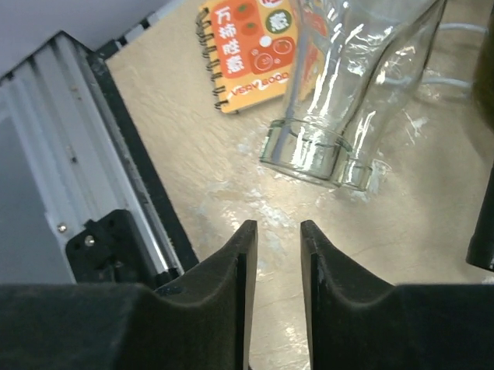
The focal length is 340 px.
[request] Where does the notebook sit, left or right, with respect to the gripper?
[reply] Looks like left.
[request] How far in the gripper's pointing direction does the notebook lie beyond the fingertips? Give it in m. Roughly is fine.
[reply] 0.20 metres or so.
